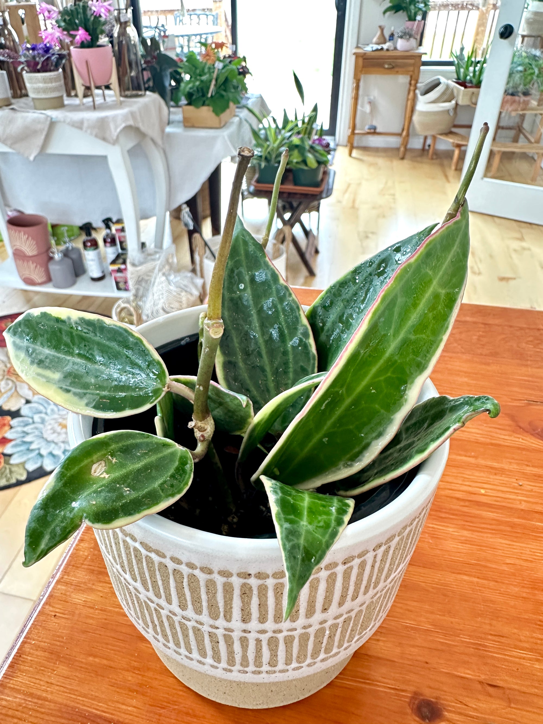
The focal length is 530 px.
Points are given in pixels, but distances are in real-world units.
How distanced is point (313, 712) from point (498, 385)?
0.35 m

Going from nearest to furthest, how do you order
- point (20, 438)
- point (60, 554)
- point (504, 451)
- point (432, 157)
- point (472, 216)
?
1. point (504, 451)
2. point (60, 554)
3. point (20, 438)
4. point (472, 216)
5. point (432, 157)

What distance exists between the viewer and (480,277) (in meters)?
2.17

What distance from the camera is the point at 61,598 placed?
371 millimetres

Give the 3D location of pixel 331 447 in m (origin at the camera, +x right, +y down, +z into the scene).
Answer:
(0.02, 0.03, 0.22)

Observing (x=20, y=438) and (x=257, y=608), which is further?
(x=20, y=438)

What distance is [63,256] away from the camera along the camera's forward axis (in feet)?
5.66

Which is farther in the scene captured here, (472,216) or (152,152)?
(472,216)

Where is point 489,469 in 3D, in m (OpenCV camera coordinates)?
(0.19, 0.09, 0.45)

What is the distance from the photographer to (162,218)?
190 cm

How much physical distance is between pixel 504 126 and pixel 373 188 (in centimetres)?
77

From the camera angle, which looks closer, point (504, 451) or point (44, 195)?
point (504, 451)

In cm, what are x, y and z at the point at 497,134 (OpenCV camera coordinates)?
(111, -111, 262)

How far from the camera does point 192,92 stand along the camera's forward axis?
174 cm

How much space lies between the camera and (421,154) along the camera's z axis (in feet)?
12.4

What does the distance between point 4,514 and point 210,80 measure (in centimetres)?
141

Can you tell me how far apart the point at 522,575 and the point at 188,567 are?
0.92ft

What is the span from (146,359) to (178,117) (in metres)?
1.97

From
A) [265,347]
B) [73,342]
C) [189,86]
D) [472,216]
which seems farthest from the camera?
[472,216]

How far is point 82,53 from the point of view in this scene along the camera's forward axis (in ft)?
4.74

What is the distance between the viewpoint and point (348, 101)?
383 centimetres

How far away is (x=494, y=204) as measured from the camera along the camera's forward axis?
2756 millimetres
